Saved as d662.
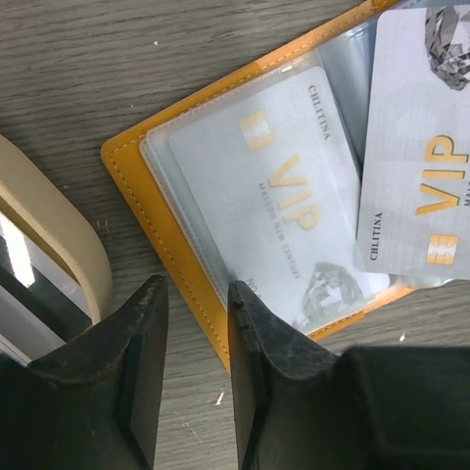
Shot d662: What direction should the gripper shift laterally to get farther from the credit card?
left
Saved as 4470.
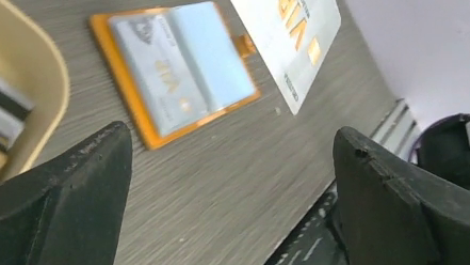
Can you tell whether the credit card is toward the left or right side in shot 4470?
left
